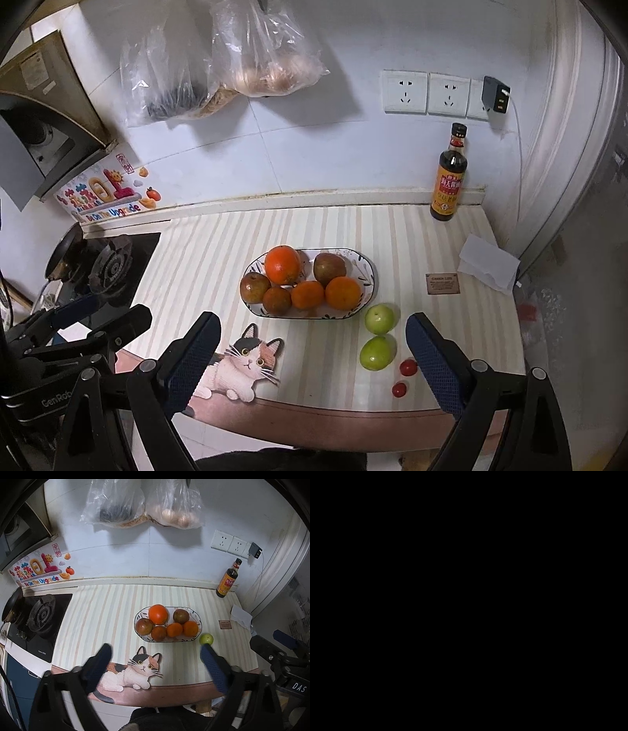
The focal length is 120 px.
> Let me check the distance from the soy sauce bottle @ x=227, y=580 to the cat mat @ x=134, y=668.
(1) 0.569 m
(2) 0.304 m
(1)
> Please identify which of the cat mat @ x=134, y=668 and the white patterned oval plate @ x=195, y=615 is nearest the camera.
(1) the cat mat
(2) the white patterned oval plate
(1)
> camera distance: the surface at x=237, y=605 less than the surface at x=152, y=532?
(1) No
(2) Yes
(1)
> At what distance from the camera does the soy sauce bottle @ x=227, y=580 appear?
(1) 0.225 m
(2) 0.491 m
(2)
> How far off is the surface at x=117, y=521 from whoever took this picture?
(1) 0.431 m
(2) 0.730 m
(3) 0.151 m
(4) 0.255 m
(4)
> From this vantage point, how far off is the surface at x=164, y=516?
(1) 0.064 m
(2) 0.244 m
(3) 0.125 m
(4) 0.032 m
(2)
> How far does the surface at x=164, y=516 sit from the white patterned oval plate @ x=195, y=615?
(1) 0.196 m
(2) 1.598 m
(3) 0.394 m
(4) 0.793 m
(3)
